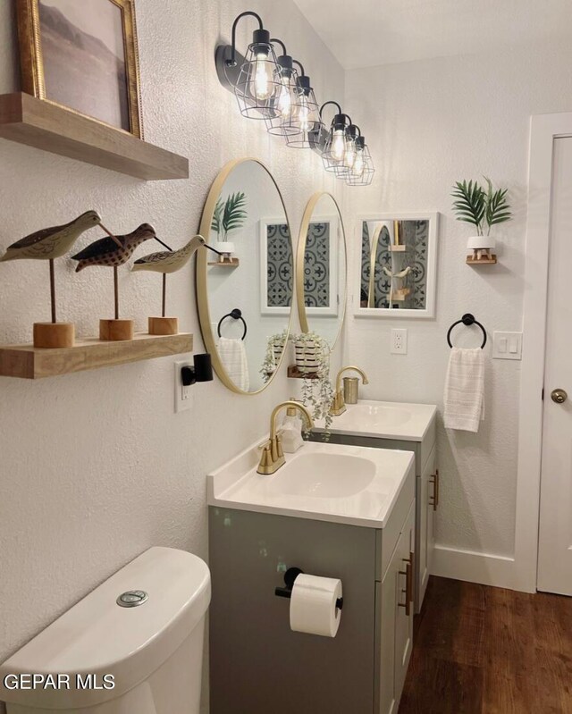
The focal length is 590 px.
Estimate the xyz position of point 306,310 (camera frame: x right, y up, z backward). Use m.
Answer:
(0.08, 0.19, -2.35)

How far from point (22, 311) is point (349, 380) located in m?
1.96

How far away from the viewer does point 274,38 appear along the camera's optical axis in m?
1.90

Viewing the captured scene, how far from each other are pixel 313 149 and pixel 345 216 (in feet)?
1.96

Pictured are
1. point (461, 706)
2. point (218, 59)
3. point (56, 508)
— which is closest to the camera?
point (56, 508)

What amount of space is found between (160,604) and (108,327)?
1.76ft

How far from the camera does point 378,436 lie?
229 cm

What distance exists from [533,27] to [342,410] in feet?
5.78

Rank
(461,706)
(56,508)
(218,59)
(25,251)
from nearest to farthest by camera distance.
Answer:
(25,251), (56,508), (218,59), (461,706)

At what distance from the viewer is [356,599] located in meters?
1.50

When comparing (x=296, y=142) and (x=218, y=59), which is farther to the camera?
(x=296, y=142)

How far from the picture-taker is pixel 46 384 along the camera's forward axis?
1.04m

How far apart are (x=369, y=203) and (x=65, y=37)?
1.99m

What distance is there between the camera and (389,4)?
85.8 inches

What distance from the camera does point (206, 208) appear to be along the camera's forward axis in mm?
1545

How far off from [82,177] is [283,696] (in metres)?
1.40

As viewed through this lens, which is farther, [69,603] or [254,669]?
[254,669]

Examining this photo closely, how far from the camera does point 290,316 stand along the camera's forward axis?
2.19 m

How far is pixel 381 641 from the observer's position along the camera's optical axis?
152cm

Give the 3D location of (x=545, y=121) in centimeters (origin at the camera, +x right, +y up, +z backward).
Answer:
(111, 101, -251)

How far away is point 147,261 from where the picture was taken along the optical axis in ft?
3.84

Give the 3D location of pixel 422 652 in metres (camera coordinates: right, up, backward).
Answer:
(0.52, -1.13, -2.25)

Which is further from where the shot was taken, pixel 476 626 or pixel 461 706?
pixel 476 626
